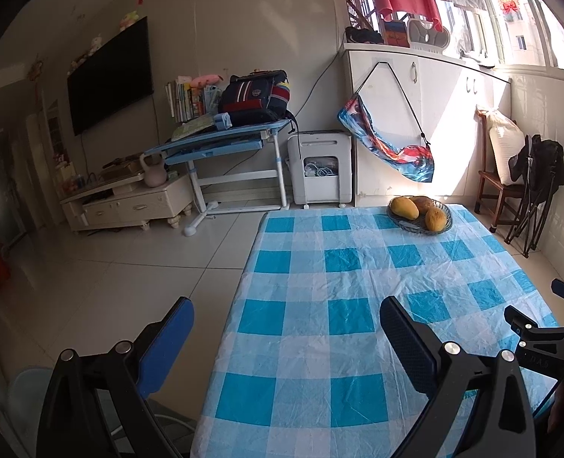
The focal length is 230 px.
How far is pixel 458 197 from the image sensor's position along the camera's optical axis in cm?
121.2

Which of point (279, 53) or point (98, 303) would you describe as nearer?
point (98, 303)

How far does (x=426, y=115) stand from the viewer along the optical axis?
39.55 inches

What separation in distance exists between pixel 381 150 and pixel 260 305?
1117 mm

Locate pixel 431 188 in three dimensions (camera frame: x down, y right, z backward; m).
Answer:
(-0.263, 0.937, -1.221)

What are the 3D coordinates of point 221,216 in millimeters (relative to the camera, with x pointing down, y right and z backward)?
(-86, -416, -1548)

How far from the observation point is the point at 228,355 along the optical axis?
0.758ft

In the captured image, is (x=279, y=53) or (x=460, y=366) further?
(x=279, y=53)

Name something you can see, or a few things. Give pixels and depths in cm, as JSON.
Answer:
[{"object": "dark fruit bowl", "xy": [419, 222], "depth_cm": 41.2}, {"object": "table", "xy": [362, 275], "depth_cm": 32.2}, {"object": "backpack", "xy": [257, 99], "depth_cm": 93.8}, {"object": "blue study desk", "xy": [215, 148], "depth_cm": 106.1}]

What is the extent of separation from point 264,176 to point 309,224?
98.8 cm

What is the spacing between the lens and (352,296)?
0.291 metres

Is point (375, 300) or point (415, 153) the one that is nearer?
point (375, 300)

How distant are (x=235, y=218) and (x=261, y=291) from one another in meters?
1.211

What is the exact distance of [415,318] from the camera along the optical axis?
0.238 meters

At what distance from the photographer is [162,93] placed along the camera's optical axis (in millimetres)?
1340

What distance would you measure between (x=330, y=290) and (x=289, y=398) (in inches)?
6.34

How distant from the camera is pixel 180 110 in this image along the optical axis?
122.3 centimetres

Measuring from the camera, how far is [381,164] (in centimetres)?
121.1
